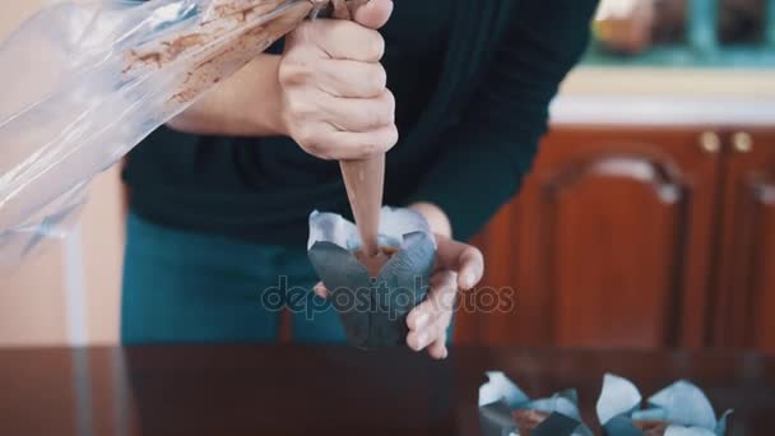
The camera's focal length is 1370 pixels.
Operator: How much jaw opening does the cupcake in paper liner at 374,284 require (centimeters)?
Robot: 8.5 cm.
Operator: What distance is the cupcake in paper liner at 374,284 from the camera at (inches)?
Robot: 34.7 in.
